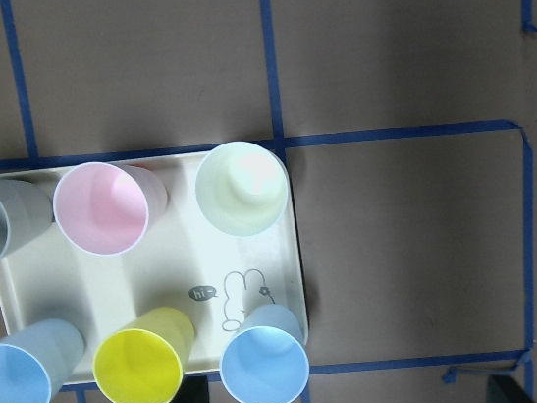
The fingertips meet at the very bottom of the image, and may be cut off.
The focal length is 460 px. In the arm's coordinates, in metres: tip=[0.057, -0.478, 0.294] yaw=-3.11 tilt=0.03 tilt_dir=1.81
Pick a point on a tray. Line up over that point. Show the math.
Tray: at (194, 268)
Going straight down, the gripper lands at: (329, 237)
Error right in the picture ≈ -0.137 m
Error up in the picture ≈ -0.030 m
Picture right, in the arm's axes = (cos(yaw), sin(yaw)) = (cos(-3.11), sin(-3.11)) = (-1.000, -0.032)
Picture up, in the arm's axes = (-sin(yaw), cos(yaw)) = (0.032, -1.000)
Move = error right × picture right + error up × picture up = -0.137 × (-1.000, -0.032) + (-0.030) × (0.032, -1.000) = (0.136, 0.034) m
Target = tip + move = (0.057, -0.478) + (0.136, 0.034) = (0.193, -0.444) m
Length of the move = √(0.136² + 0.034²) = 0.140 m
Already lined up (within 0.02 m)? 0.140 ≥ 0.02, so no
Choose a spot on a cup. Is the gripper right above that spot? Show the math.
Cup: at (40, 356)
Going straight down, the gripper lands at: (329, 237)
Error right in the picture ≈ -0.255 m
Error up in the picture ≈ -0.087 m
Picture right, in the arm's axes = (cos(yaw), sin(yaw)) = (cos(-3.11), sin(-3.11)) = (-1.000, -0.032)
Picture up, in the arm's axes = (-sin(yaw), cos(yaw)) = (0.032, -1.000)
Move = error right × picture right + error up × picture up = -0.255 × (-1.000, -0.032) + (-0.087) × (0.032, -1.000) = (0.252, 0.095) m
Target = tip + move = (0.057, -0.478) + (0.252, 0.095) = (0.309, -0.383) m
Length of the move = √(0.252² + 0.095²) = 0.269 m
Lined up (within 0.02 m)? 0.269 ≥ 0.02, so no
